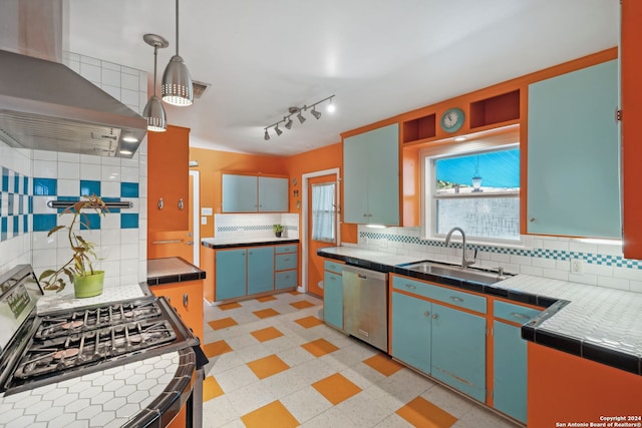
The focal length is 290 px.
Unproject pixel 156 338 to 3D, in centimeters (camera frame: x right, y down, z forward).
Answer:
(-67, 51, 118)

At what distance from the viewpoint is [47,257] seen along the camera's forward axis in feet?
5.85

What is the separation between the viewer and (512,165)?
2.50m

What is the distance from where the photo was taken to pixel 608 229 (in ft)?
5.70

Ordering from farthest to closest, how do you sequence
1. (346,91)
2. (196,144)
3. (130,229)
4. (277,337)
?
(196,144)
(277,337)
(346,91)
(130,229)

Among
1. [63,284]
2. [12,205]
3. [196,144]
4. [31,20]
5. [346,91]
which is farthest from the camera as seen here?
[196,144]

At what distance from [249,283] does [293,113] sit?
277 centimetres

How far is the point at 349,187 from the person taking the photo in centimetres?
358

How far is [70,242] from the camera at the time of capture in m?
1.71

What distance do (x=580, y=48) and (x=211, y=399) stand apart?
3.44 metres

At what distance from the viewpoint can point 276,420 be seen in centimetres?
197

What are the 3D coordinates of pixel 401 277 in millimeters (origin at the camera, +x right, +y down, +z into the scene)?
(736, 576, 2633)

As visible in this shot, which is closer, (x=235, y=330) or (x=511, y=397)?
(x=511, y=397)

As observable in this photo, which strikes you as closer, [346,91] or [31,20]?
[31,20]

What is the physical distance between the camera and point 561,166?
192 cm

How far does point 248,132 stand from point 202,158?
1.38 metres

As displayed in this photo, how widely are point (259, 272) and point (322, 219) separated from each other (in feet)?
4.36

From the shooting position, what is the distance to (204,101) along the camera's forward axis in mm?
2705

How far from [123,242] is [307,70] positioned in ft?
5.88

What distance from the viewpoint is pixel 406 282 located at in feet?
8.48

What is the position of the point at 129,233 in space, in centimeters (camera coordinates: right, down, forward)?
(-136, 14, 206)

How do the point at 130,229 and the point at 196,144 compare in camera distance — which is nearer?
the point at 130,229

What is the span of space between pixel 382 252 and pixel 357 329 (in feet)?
3.18
